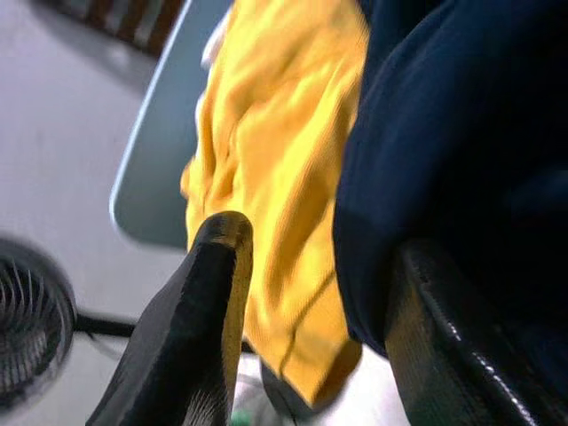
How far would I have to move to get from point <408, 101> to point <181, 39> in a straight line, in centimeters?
32.5 centimeters
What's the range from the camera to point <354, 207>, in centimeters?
9.9 centimeters
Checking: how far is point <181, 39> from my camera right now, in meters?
0.349 meters
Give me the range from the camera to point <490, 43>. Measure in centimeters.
8.3 centimeters
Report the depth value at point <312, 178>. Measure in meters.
0.169 meters
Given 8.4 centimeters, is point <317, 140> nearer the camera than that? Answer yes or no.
no
